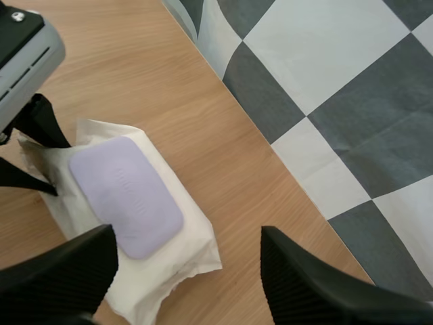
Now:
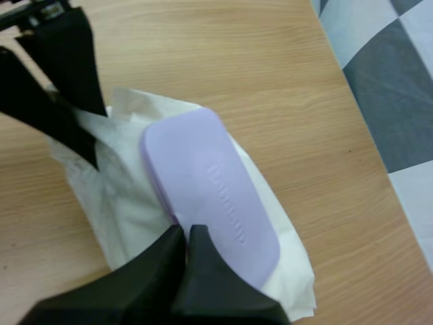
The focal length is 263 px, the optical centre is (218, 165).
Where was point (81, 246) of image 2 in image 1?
hidden
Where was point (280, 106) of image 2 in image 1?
[181, 119]
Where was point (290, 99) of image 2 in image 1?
[188, 112]
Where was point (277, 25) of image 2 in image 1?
[164, 58]
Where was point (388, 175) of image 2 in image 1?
[270, 146]
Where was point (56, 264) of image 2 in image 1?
hidden
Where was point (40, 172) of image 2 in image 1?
[15, 218]
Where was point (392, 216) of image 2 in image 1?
[278, 173]
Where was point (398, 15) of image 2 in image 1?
[242, 39]
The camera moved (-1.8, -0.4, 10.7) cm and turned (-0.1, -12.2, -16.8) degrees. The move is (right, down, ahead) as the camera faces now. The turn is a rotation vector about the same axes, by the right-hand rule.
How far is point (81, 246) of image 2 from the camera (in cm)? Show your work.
In image 1: hidden, so can't triangulate
Estimated depth ≈ 19.4 cm
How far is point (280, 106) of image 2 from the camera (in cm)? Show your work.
In image 1: (181, 119)
Lens distortion: small
With the camera's turn undone = (181, 119) rotated by (0.1, 12.2, 16.8) degrees = (251, 118)
Parallax in x = 251 − 280 = -29 px
Pixels from centre = 251 − 218 = 33 px
Depth = (focal length × move right − pixels from centre × move ahead) / parallax = (263 × (-1.8) − 33 × 10.7) / (-29) = (-473.4 − 353.1) / (-29) = -826.5 / (-29) = 28.5 cm
